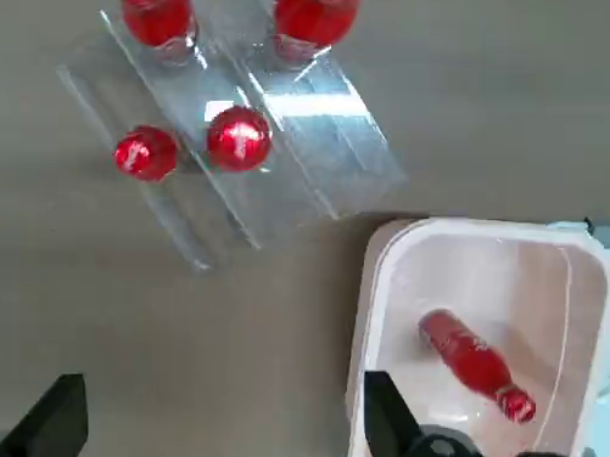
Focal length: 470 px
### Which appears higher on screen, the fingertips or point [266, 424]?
The fingertips.

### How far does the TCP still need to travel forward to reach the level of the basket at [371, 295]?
296 millimeters.

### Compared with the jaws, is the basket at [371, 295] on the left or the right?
Right.

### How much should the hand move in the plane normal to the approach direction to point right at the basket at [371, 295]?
121 millimeters right, then 62 millimeters down.

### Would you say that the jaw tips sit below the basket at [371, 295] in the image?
Yes.

